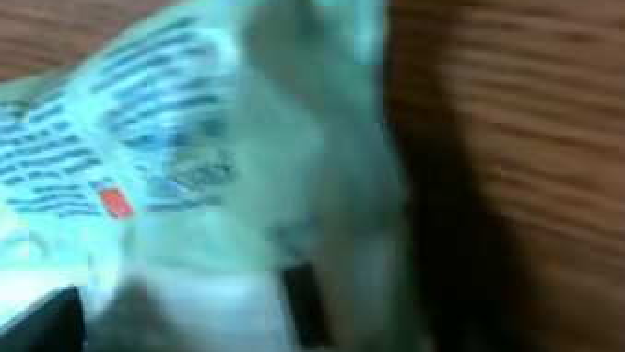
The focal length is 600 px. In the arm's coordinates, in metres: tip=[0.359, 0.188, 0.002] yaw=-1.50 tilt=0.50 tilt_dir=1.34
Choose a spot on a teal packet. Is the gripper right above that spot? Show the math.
Teal packet: pixel (165, 177)
Going straight down, the gripper lands at: (258, 319)
Error right in the picture ≈ -0.006 m
Error up in the picture ≈ 0.029 m
Picture right, in the arm's axes = (cos(yaw), sin(yaw)) = (cos(-1.50), sin(-1.50)) = (0.071, -0.997)
Picture up, in the arm's axes = (-sin(yaw), cos(yaw)) = (0.997, 0.071)
Move = error right * picture right + error up * picture up = -0.006 * (0.071, -0.997) + 0.029 * (0.997, 0.071) = (0.028, 0.008) m
New position = tip + move = (0.359, 0.188) + (0.028, 0.008) = (0.387, 0.196) m
Distance to move = sqrt(0.028^2 + 0.008^2) = 0.029 m
Lined up (within 0.02 m)? 0.029 >= 0.02, so no
